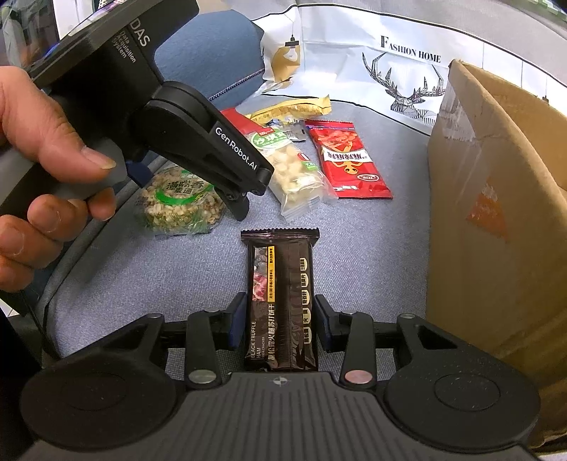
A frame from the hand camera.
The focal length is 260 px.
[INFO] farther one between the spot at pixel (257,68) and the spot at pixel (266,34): The spot at pixel (257,68)
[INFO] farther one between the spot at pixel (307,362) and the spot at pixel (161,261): The spot at pixel (161,261)
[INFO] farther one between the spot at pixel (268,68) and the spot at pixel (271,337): The spot at pixel (268,68)
